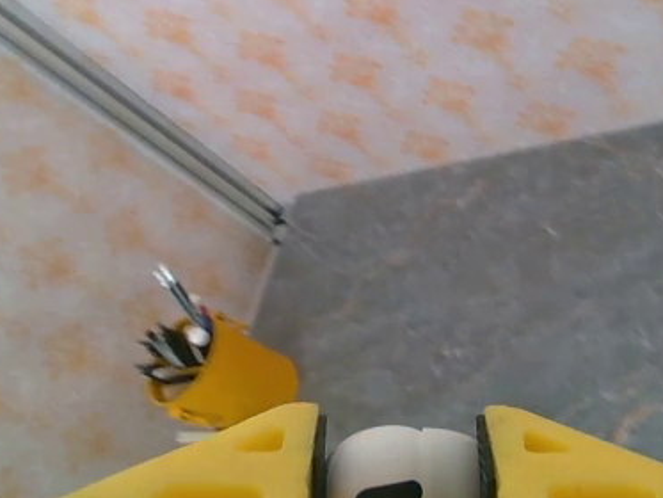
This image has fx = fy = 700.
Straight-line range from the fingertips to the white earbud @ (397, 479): 6 millimeters.
